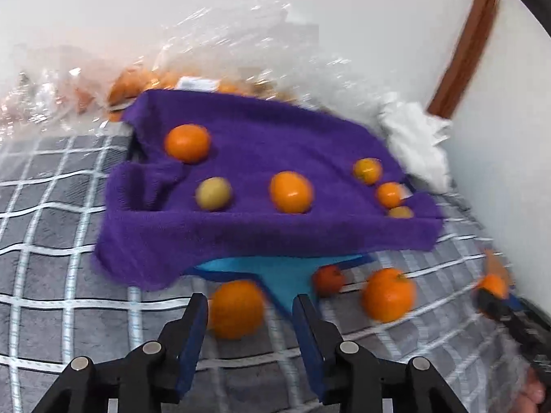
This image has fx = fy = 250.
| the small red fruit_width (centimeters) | 2 |
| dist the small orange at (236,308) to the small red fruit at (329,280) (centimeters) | 7 |
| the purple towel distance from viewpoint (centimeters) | 16 |
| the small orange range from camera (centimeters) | 12 |
